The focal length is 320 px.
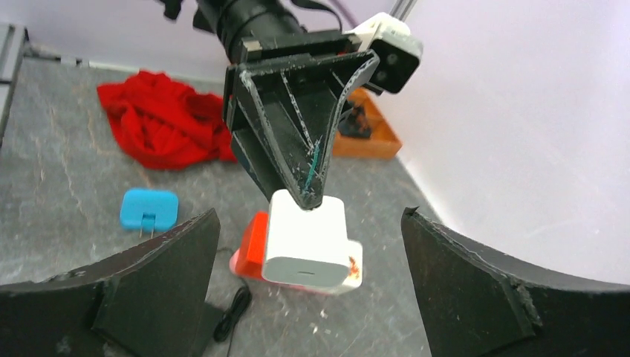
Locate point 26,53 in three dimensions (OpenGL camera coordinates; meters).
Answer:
(-0.469, 0.205, -0.521)

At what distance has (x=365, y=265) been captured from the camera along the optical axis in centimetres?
51.0

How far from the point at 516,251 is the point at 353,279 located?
38.1 centimetres

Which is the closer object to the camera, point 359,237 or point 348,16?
point 359,237

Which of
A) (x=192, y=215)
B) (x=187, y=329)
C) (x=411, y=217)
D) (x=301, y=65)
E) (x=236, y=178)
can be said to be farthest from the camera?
(x=236, y=178)

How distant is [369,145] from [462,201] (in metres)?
0.223

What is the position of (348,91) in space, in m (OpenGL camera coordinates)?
(0.022, 0.056, -0.205)

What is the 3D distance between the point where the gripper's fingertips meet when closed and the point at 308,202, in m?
0.017

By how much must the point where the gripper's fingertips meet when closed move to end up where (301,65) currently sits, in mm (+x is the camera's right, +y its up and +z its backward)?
(-5, 84, -40)

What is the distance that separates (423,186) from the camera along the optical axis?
0.727 meters

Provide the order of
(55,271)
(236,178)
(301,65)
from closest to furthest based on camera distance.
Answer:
(301,65) < (55,271) < (236,178)

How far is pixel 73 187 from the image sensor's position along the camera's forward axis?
1.307 feet

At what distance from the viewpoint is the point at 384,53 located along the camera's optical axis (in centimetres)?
24.6

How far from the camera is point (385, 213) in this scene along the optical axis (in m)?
0.613

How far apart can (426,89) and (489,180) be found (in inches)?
9.70

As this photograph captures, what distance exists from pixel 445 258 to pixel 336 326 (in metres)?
0.360

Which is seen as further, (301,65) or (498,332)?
(301,65)

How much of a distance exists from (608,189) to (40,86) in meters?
0.865

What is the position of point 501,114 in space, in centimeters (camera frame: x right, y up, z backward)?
(34.9, 12.2, -59.4)

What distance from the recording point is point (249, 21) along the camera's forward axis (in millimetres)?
217

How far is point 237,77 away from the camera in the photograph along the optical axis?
0.183m

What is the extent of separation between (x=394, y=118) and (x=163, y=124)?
0.543 metres

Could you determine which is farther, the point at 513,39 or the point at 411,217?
the point at 513,39

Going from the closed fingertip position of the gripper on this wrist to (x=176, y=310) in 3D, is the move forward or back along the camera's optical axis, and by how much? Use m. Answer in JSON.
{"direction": "back", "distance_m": 0.046}

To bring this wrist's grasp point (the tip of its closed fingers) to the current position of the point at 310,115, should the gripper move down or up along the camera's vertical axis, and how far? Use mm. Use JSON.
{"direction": "up", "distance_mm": 55}

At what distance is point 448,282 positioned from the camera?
0.326 ft

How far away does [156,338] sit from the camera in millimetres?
91
